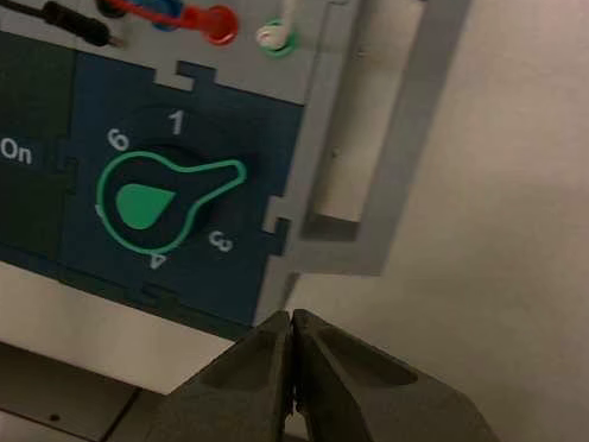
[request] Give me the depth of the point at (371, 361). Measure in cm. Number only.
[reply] 9.9
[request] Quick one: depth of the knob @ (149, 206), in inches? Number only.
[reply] 7.6
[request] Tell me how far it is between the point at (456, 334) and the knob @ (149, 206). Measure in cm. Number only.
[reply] 19.9
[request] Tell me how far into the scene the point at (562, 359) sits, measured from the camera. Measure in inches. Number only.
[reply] 11.6
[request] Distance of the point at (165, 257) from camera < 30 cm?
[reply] yes
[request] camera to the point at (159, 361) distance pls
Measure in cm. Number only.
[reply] 34.3
